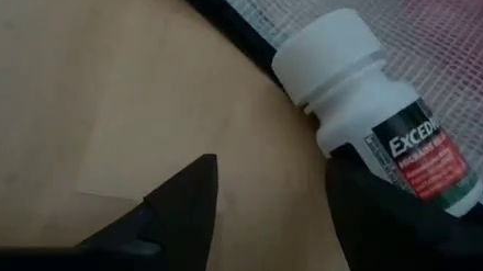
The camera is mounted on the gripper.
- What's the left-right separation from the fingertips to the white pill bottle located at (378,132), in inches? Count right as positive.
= 1.1
